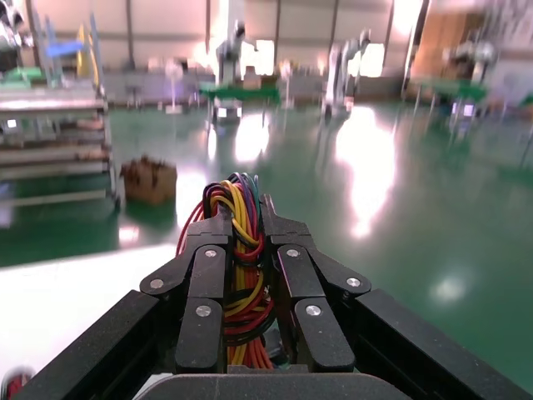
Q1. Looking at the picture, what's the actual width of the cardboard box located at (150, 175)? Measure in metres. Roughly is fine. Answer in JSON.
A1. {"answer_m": 0.44}

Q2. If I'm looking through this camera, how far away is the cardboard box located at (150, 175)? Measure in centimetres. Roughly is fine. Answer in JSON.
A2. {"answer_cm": 292}

